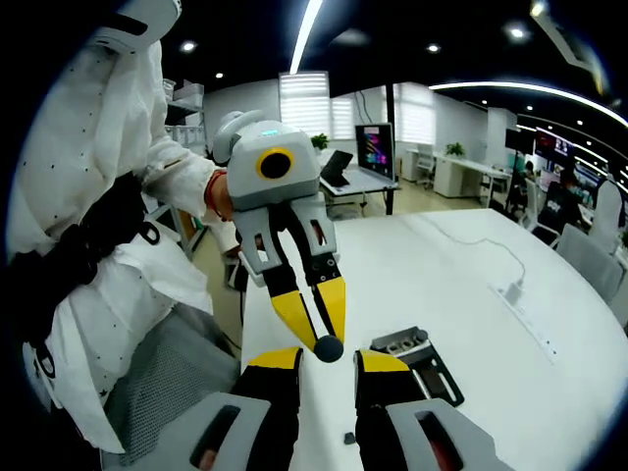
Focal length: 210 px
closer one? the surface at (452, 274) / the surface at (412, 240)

It looks like the surface at (452, 274) is nearer.

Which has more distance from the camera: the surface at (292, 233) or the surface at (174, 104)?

The more distant is the surface at (174, 104).

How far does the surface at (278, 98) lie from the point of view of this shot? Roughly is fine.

The camera is 3398 millimeters from the surface at (278, 98).

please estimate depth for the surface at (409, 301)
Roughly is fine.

Depth: 392 millimeters.

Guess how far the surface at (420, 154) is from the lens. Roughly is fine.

Approximately 3534 millimeters.

